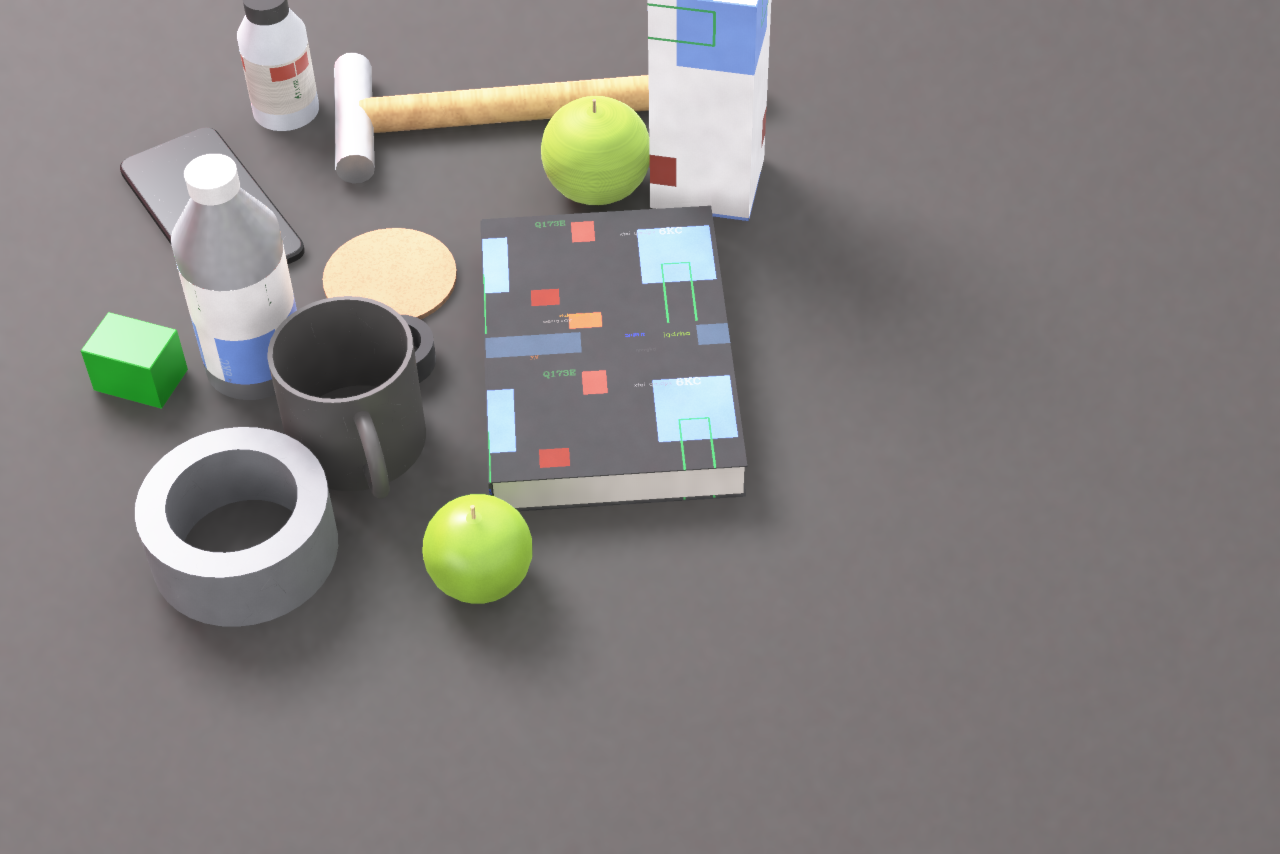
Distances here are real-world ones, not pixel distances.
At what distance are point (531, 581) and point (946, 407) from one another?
28.8cm

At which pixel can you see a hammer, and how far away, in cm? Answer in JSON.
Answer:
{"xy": [448, 109], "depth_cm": 140.2}

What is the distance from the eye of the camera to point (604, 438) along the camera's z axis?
119.2 centimetres

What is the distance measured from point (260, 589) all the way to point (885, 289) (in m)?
0.460

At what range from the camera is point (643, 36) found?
1486 millimetres

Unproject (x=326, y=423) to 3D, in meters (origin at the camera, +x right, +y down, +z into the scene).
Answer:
(-0.183, -0.002, 1.159)

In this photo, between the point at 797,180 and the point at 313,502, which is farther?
the point at 797,180

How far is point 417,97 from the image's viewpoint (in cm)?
140.5

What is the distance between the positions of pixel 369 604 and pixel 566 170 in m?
0.342

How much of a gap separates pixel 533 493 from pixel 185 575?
0.209 m

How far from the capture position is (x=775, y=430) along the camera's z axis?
123.3cm

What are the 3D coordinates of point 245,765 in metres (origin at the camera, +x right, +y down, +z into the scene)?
(-0.215, 0.185, 1.083)

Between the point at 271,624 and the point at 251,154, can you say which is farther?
the point at 251,154

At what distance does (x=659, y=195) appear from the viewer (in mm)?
1353

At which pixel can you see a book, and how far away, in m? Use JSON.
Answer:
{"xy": [608, 360], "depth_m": 1.234}

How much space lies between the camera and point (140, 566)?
117.2cm

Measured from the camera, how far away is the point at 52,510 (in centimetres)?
120.0

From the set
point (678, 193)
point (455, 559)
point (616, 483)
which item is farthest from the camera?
point (678, 193)

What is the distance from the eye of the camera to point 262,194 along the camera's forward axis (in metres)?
1.367
